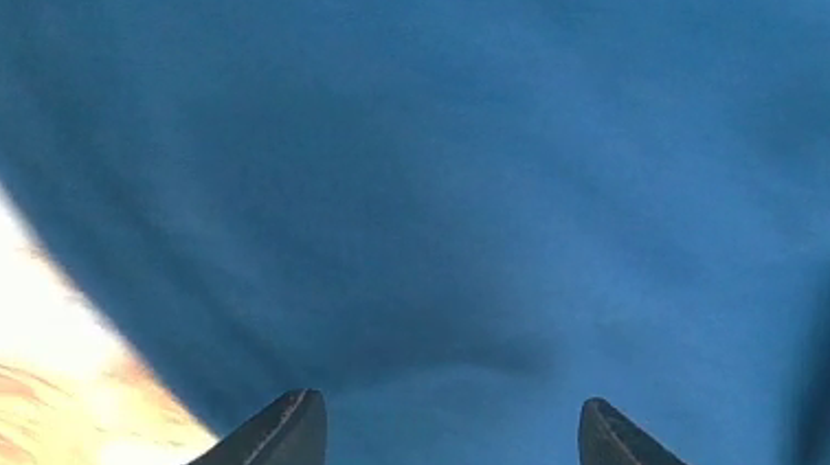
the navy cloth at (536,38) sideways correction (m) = 0.014 to the right
